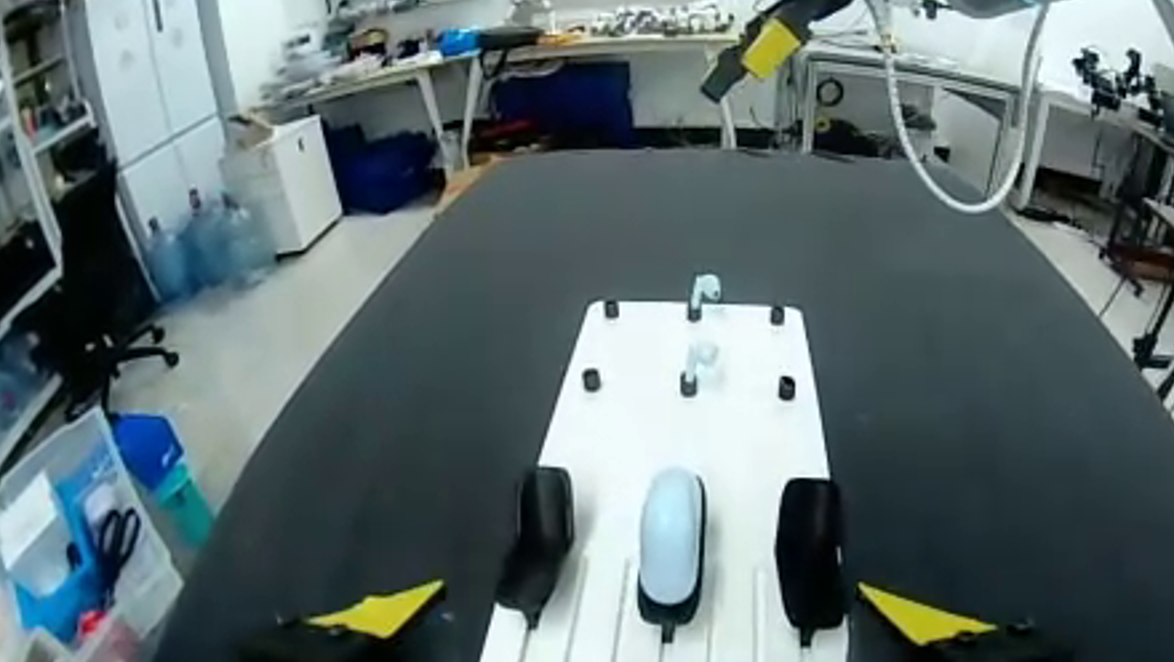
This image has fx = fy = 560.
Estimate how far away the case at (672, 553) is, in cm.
21.9
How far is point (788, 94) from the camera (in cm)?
238.7
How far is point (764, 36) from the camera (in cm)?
30.8
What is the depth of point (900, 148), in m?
2.615
